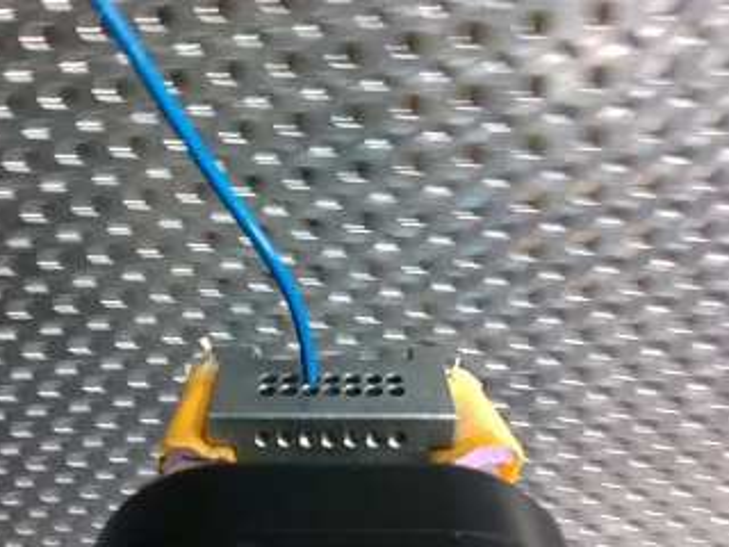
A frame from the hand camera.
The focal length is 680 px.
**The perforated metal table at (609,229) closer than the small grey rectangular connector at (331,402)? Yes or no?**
no

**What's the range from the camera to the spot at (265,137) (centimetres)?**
24.2

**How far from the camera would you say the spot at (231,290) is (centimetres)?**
27.0

